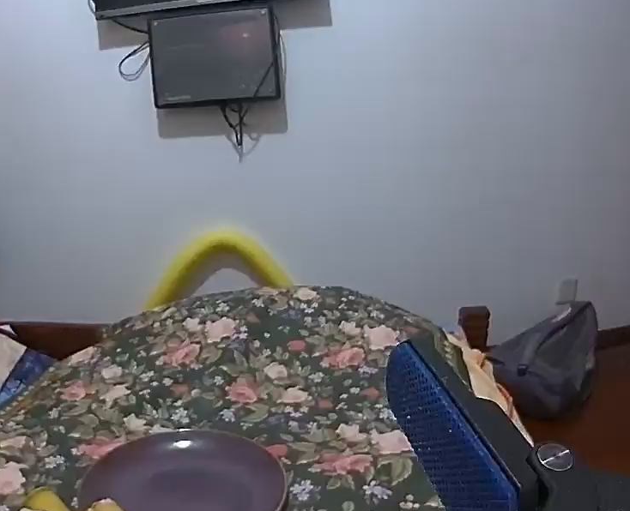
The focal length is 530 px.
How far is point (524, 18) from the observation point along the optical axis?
1.565 metres

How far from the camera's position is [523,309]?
1838 mm

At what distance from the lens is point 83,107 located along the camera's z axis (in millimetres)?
1576

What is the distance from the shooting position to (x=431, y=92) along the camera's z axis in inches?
63.66

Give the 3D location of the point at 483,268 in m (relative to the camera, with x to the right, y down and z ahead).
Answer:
(0.591, 0.056, 1.784)

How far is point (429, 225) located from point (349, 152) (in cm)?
35.8

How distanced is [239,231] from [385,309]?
2.905ft

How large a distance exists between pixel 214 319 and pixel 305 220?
0.884m

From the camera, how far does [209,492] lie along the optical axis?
1.554ft

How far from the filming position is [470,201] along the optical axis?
5.638ft

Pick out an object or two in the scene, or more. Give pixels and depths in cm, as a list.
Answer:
- grey backpack [551,357]: 149.7 cm
- purple plate [188,485]: 48.0 cm

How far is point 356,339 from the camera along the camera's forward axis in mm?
835

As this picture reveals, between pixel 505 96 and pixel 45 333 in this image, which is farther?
pixel 505 96

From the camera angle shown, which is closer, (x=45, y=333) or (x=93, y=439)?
(x=93, y=439)

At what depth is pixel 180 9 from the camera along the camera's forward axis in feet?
4.787

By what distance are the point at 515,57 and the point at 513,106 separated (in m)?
0.160

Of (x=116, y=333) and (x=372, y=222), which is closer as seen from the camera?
(x=116, y=333)

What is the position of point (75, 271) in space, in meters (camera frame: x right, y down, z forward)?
(-0.822, 0.066, 1.715)
